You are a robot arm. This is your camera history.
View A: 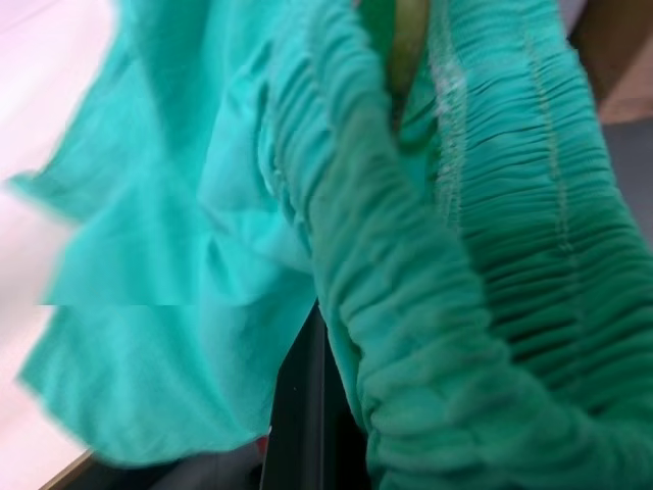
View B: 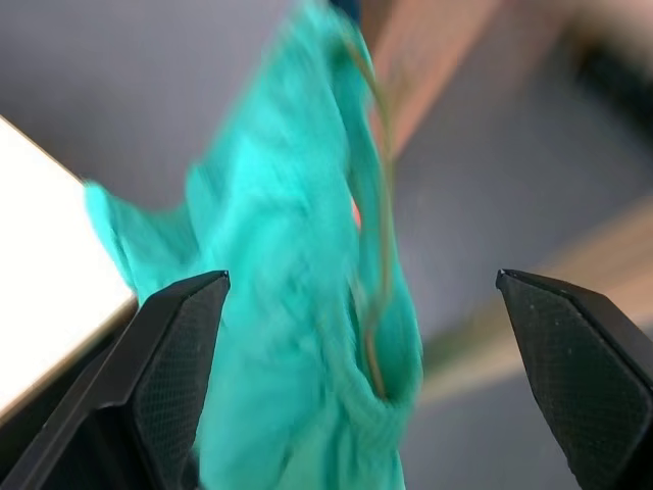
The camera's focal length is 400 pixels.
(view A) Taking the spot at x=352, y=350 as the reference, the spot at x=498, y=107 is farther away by 3 cm.
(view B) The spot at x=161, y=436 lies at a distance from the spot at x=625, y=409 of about 8 cm.
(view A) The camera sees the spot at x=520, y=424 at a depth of 6 cm.
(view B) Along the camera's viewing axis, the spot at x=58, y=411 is 6 cm out.
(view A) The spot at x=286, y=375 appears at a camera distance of 7 cm.
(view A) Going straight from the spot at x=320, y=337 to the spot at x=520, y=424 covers 3 cm.
